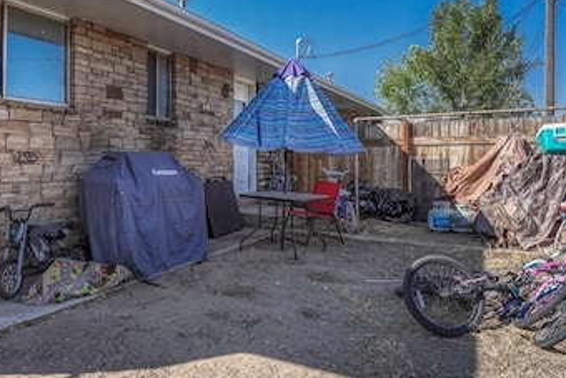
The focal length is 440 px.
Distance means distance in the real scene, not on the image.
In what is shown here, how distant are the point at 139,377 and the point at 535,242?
6.11 m

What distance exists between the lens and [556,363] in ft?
11.1

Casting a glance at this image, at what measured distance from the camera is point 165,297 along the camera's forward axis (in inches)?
168

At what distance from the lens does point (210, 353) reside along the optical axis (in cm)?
314

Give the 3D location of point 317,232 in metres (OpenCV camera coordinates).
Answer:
(0.50, 0.70, 7.75)

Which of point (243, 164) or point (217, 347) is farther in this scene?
point (243, 164)

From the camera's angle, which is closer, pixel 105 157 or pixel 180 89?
pixel 105 157

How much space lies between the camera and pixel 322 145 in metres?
6.71

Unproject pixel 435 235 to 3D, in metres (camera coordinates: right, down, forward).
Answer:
(2.42, 0.73, 8.14)

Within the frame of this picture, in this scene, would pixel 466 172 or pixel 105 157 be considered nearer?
pixel 105 157

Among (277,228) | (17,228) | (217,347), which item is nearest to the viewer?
(217,347)

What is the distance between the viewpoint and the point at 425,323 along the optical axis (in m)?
3.73

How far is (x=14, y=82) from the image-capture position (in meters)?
4.37

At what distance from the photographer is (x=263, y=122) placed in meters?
6.83

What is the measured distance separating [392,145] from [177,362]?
778 cm

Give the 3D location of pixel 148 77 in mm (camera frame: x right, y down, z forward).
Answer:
(-2165, -1805, 6668)

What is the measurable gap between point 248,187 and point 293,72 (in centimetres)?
343

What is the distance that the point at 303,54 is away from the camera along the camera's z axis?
28.4 ft

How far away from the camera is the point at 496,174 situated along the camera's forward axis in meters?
8.00

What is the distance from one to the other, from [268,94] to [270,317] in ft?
13.3

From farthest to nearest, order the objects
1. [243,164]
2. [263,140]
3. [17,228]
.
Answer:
[243,164]
[263,140]
[17,228]

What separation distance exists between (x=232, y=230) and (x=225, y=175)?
1414 mm

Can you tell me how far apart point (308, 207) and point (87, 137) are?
3606 millimetres
